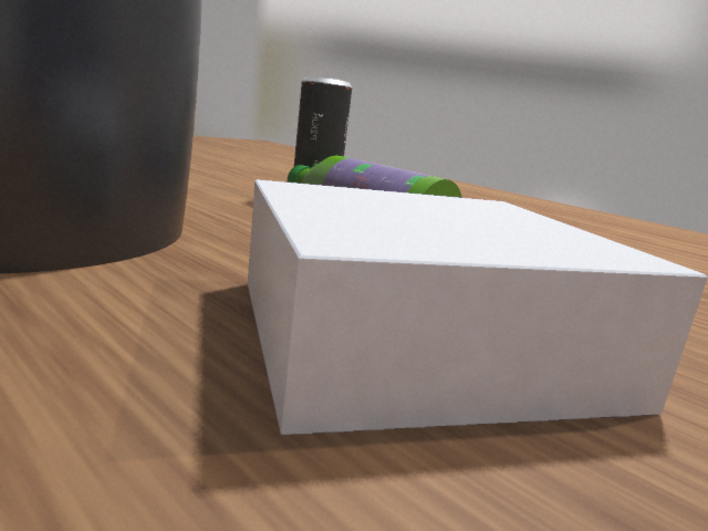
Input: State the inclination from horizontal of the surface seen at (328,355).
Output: 90 degrees
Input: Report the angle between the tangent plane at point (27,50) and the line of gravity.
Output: 2 degrees
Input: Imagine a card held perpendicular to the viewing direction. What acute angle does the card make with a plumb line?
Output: 16 degrees
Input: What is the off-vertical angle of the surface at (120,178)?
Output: 4 degrees
